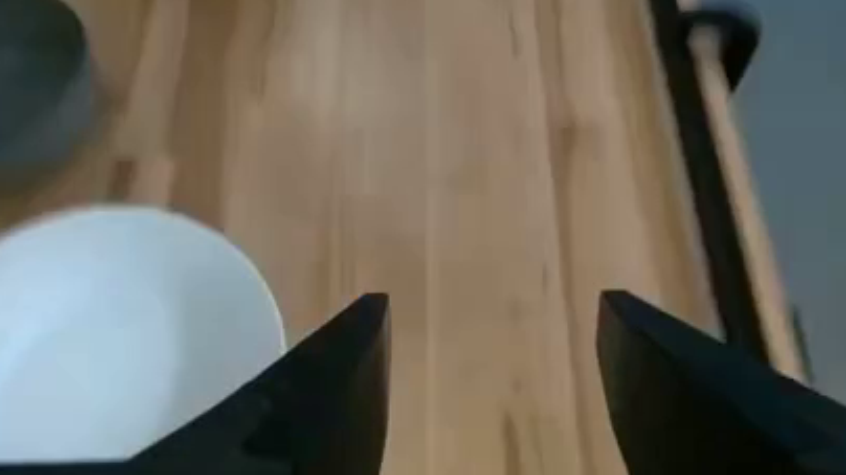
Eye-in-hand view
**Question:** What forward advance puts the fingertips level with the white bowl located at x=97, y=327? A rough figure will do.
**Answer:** 9 inches

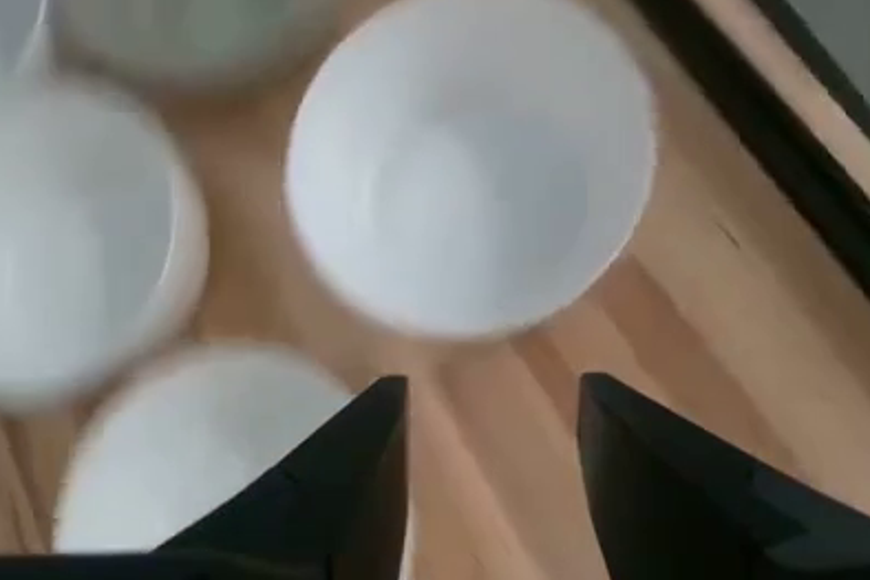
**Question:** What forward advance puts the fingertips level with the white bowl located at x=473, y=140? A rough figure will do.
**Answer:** 11 inches

